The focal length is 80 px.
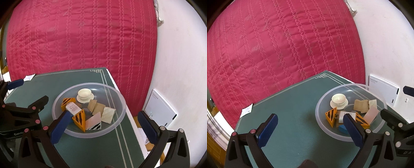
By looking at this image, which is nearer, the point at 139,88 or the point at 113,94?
the point at 113,94

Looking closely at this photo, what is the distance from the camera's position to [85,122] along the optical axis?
19.1 centimetres

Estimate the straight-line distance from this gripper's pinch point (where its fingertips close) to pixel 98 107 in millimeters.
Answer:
99

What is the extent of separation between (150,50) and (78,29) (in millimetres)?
633

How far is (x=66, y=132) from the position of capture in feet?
0.467

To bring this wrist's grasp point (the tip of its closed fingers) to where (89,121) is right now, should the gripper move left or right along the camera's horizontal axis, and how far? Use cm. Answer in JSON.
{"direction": "left", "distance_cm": 3.9}

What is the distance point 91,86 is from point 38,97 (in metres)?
0.268

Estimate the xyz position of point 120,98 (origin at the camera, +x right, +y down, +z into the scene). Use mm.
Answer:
(52, 37, 251)

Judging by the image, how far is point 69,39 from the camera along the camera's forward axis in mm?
467

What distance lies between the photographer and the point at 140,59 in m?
0.621

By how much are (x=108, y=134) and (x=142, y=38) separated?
0.712 m

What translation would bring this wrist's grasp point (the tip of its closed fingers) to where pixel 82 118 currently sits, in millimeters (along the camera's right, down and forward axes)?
(-54, 41, 55)

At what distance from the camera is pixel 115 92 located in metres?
0.286

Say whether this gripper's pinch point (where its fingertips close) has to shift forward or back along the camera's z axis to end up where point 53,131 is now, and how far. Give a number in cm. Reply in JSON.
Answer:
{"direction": "back", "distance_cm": 7.1}

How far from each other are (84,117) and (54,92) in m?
0.227

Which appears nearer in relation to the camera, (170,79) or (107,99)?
(107,99)

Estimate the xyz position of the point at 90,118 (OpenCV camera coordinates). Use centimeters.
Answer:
(-3.4, 8.1, 19.6)

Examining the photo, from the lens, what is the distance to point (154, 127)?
6.3 centimetres

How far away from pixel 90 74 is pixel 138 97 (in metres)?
0.619

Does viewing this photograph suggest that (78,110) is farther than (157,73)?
No

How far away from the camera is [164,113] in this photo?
1.862 ft

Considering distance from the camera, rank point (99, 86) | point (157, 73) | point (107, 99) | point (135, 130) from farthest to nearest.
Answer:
point (157, 73)
point (99, 86)
point (107, 99)
point (135, 130)

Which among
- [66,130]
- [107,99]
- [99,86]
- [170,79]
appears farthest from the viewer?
[170,79]

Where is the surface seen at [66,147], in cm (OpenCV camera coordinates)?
(-9.0, 14.5, 13.5)

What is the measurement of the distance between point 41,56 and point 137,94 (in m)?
0.995

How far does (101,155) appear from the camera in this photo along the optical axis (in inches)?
5.08

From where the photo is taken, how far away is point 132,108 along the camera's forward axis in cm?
91.0
